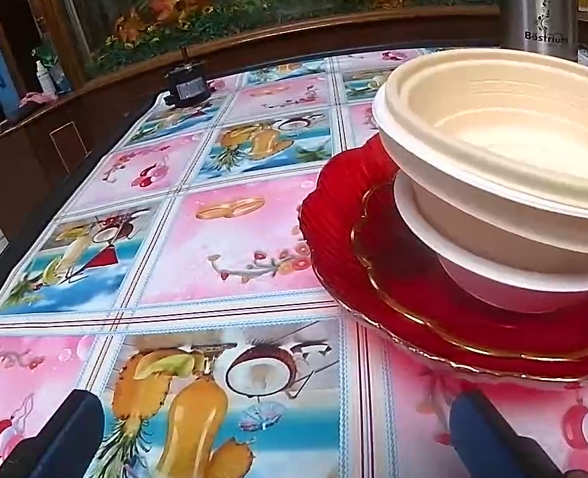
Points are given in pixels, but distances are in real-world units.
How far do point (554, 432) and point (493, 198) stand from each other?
0.101 metres

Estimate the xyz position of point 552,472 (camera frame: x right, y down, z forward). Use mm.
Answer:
(54, 46, 62)

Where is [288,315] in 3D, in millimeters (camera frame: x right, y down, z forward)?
(-3, 40, 213)

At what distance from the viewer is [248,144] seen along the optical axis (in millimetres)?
410

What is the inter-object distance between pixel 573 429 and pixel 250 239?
0.220 meters

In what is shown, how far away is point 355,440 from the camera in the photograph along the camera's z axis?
0.489ft

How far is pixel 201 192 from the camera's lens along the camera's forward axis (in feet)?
1.122

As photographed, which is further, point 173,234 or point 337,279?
point 173,234

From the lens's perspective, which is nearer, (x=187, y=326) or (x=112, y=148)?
(x=187, y=326)

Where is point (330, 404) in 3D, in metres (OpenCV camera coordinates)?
(0.016, 0.070, 0.165)

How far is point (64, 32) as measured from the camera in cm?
118.2

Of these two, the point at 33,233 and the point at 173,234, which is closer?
the point at 173,234

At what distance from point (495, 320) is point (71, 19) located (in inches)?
63.68

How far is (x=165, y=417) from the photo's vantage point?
6.82 inches

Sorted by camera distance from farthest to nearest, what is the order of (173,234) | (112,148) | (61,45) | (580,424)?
1. (61,45)
2. (112,148)
3. (173,234)
4. (580,424)

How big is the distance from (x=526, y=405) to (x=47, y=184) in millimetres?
1618

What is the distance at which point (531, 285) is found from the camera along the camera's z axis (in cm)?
12.9

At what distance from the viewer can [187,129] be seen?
48.9 centimetres

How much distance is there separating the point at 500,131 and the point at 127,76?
1.374m

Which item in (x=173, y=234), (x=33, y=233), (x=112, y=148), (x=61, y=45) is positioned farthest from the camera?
(x=61, y=45)

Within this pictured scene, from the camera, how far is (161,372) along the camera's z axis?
0.196 meters

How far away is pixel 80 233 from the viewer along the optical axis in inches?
13.28

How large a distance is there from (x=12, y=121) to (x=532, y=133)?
1.637 m
